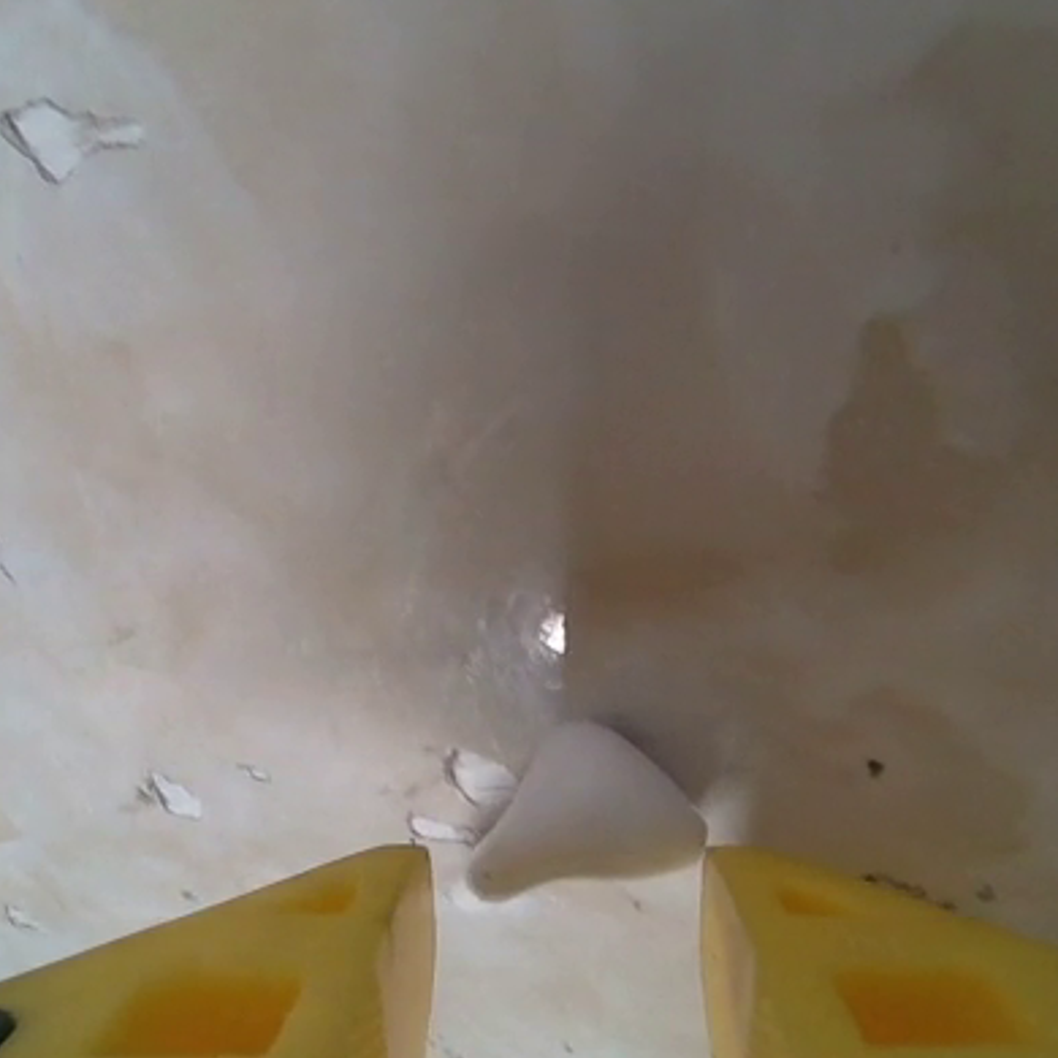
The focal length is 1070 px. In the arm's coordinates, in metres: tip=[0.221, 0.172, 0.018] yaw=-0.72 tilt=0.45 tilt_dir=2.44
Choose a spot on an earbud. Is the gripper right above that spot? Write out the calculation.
Earbud: at (584, 815)
Spot straight below the gripper: (569, 897)
Offset right in the picture ≈ 0.001 m
Offset up in the picture ≈ 0.008 m
Picture right, in the arm's axes = (cos(yaw), sin(yaw)) = (cos(-0.72), sin(-0.72)) = (0.752, -0.659)
Picture up, in the arm's axes = (-sin(yaw), cos(yaw)) = (0.659, 0.752)
Move = offset right * picture right + offset up * picture up = 0.001 * (0.752, -0.659) + 0.008 * (0.659, 0.752) = (0.006, 0.005) m
Target = tip + move = (0.221, 0.172) + (0.006, 0.005) = (0.227, 0.177) m
Distance to move = sqrt(0.006^2 + 0.005^2) = 0.008 m
Lined up (within 0.02 m)? 0.008 < 0.02, so yes
